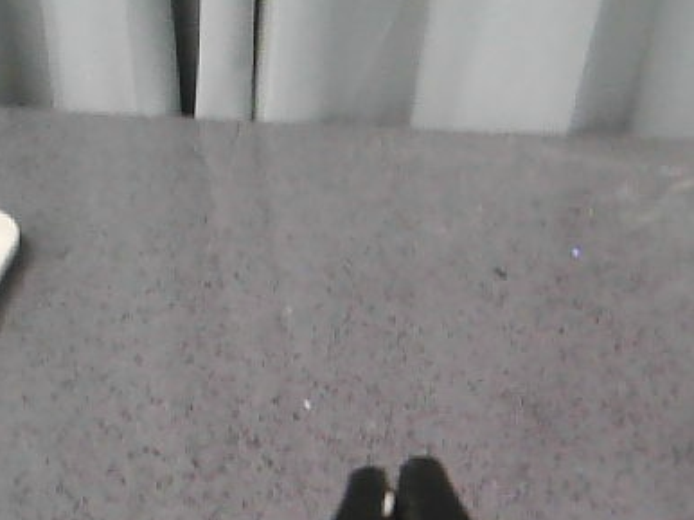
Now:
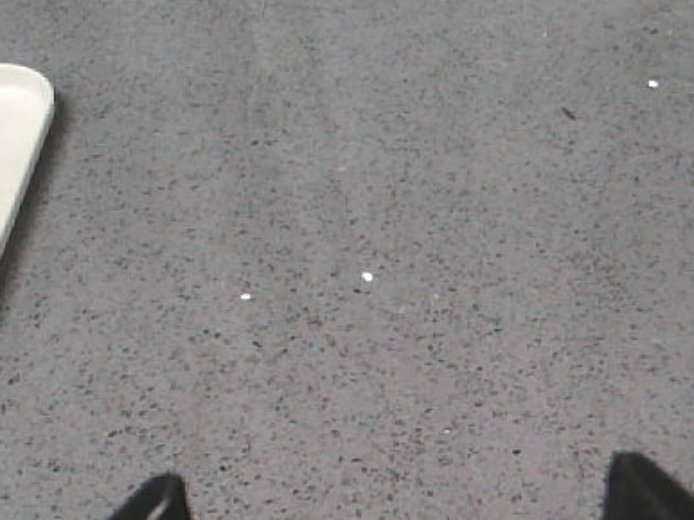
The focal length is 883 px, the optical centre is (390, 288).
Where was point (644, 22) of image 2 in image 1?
[567, 202]
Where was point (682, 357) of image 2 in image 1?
[603, 485]
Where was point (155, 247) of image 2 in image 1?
[102, 371]
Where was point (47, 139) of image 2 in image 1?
[8, 273]
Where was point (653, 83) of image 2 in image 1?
[576, 252]
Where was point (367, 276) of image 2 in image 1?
[307, 404]
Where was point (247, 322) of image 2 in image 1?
[186, 442]
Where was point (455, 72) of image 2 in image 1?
[397, 234]
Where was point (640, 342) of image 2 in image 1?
[564, 471]
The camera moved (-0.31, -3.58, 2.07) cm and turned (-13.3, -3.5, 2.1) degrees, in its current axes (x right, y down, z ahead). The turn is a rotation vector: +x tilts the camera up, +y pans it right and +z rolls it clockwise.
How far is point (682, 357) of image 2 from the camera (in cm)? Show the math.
Match in image 1: (603, 485)
Lens distortion: small
Without the rotation = (603, 485) rotated by (13.3, 3.5, -2.1) degrees = (659, 270)
Parallax in y = 270 − 357 = -87 px
Pixels from centre = 270 − 288 = -18 px
Depth = (focal length × move down − pixels from centre × move ahead) / parallax = (883 × (-3.58) − (-18) × 2.07) / (-87) = (-3161.14 − (-37.26)) / (-87) = -3123.88 / (-87) = 35.9 cm
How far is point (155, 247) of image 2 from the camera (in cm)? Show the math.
Match in image 1: (102, 371)
Lens distortion: small
Without the rotation = (102, 371) rotated by (13.3, 3.5, -2.1) degrees = (159, 175)
Parallax in y = 175 − 247 = -72 px
Pixels from centre = 175 − 288 = -113 px
Depth = (focal length × move down − pixels from centre × move ahead) / parallax = (883 × (-3.58) − (-113) × 2.07) / (-72) = (-3161.14 − (-233.91)) / (-72) = -2927.23 / (-72) = 40.7 cm
